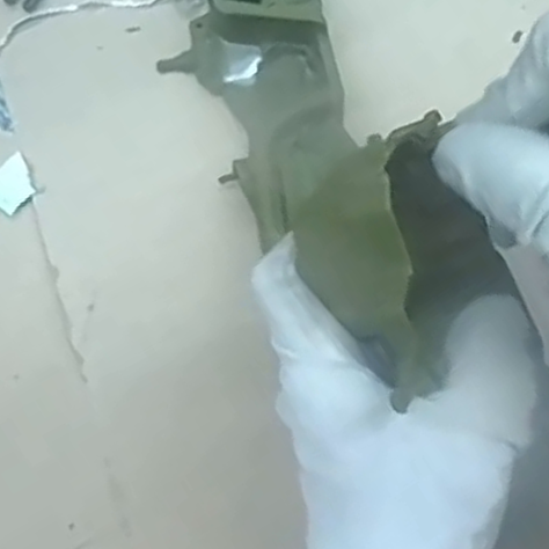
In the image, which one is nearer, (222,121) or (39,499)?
(39,499)

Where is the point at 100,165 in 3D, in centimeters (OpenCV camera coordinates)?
(-7.9, -5.0, 40.4)

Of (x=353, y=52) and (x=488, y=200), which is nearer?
(x=488, y=200)

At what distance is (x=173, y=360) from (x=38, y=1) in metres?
0.196

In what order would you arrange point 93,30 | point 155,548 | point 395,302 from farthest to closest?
point 93,30 → point 155,548 → point 395,302

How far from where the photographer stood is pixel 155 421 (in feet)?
1.180

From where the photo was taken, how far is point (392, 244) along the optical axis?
0.235 metres

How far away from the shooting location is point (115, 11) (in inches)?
16.94

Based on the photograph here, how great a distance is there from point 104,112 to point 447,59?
16.6 cm

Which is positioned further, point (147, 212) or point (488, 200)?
point (147, 212)

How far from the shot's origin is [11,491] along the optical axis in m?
0.359

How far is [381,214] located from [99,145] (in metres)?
0.211

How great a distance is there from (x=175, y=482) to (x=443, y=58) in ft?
0.755

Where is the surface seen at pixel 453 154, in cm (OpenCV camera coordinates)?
(5.2, -3.5, 24.9)

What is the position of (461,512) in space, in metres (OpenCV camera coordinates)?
(0.052, 0.066, 0.240)

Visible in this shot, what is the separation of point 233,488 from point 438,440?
0.420 feet

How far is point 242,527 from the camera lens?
341mm

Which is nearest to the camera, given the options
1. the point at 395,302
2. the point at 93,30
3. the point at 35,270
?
the point at 395,302

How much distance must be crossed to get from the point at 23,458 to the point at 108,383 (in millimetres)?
43

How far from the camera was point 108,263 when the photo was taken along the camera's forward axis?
385 millimetres

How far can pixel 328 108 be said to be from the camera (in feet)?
1.237

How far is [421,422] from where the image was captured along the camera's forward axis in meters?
0.243

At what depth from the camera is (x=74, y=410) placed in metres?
0.364
